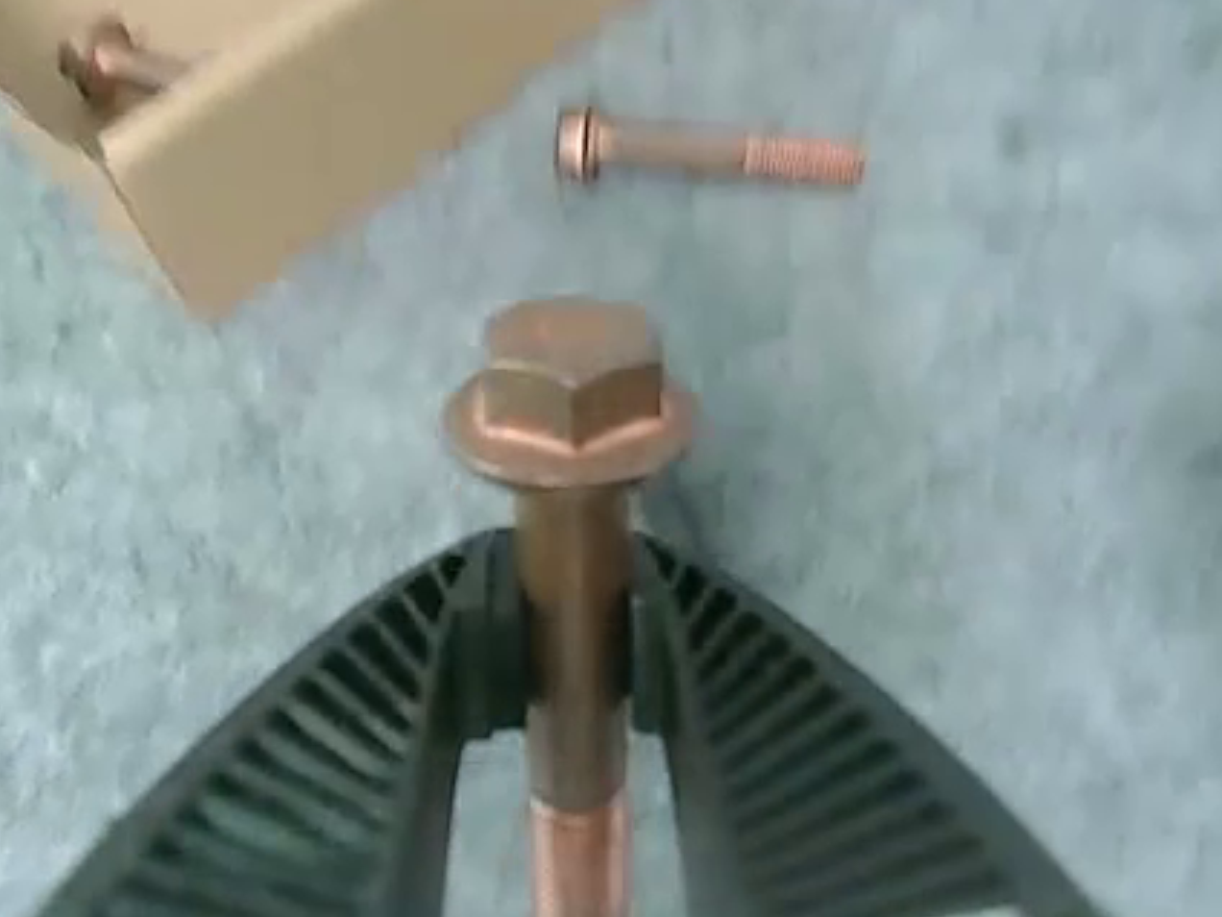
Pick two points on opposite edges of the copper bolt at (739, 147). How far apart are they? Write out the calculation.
True size ≈ 7.4 cm
Edges: (557, 143), (859, 150)
Size in pixels = sqrt((859 - 557)^2 + (150 - 143)^2) = 302 px
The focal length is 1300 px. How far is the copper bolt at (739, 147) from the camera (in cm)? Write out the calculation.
Distance from the camera = focal length * true size / size in pixels = 1300 * 7.4 / 302 = 31.9 cm
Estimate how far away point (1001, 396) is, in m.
0.300
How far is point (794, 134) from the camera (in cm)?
32.9
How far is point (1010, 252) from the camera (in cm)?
31.6
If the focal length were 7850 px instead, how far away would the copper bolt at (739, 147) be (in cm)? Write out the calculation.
Distance from the camera = focal length * true size / size in pixels = 7850 * 7.4 / 302 = 192.4 cm
